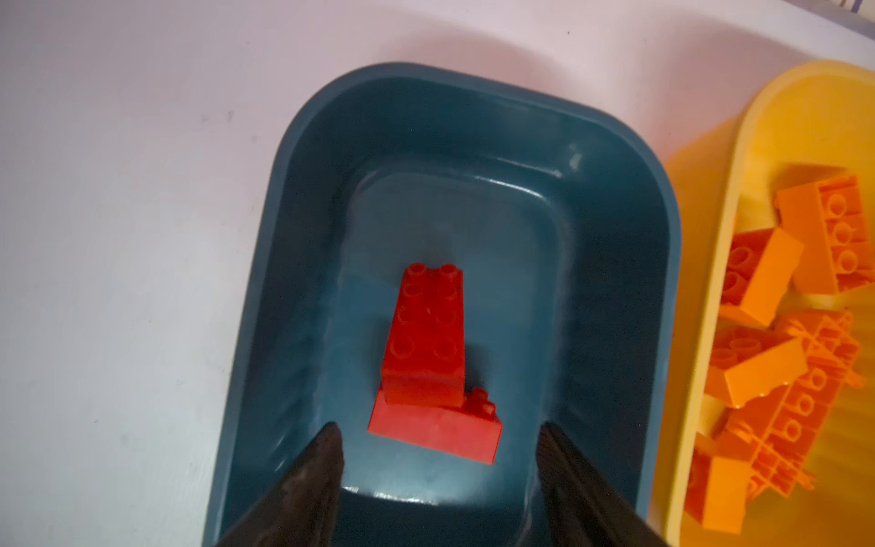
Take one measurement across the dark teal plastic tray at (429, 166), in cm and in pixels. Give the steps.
Physical size ≈ 16.4 cm
Edge pixels: (246, 296), (668, 351)
Apparent size = sqrt((668 - 246)^2 + (351 - 296)^2) = 426 px
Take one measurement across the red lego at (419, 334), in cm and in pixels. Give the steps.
Physical size ≈ 3.1 cm
Edge pixels: (389, 334), (463, 335)
Apparent size = sqrt((463 - 389)^2 + (335 - 334)^2) = 74 px
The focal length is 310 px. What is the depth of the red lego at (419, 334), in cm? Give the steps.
Depth = focal length * physical size / apparent size = 310 * 3.1 / 74 = 13.0 cm
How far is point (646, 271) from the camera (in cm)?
13.4
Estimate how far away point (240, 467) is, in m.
0.115
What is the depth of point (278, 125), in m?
0.176
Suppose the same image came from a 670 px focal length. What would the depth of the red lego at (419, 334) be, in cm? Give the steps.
Depth = focal length * physical size / apparent size = 670 * 3.1 / 74 = 28.1 cm
